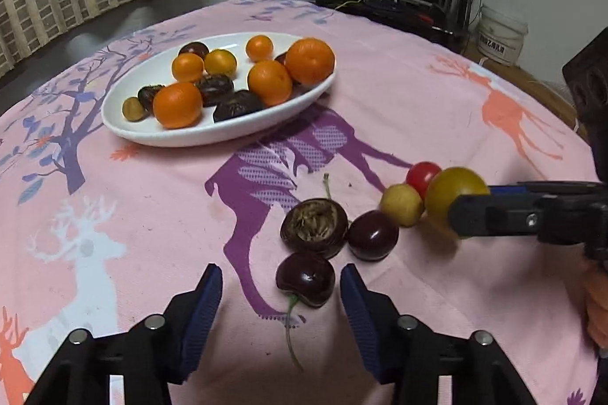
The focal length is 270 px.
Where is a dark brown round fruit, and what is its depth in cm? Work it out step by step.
Location: (314, 226)
Endpoints: (285, 218), (345, 233)
Apparent size = √((345 - 285)² + (233 - 218)²) = 62 px
Physical size ≈ 3.5 cm
Distance = focal length × physical size / apparent size = 270 × 3.5 / 62 = 15.2 cm
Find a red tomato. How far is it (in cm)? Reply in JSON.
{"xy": [421, 173], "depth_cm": 15.9}
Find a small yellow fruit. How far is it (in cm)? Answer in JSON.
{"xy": [402, 202], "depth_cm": 15.1}
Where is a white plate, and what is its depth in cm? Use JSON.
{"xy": [155, 71], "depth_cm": 30.2}
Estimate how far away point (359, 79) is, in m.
0.28
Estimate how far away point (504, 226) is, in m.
0.09
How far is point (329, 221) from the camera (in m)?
0.15
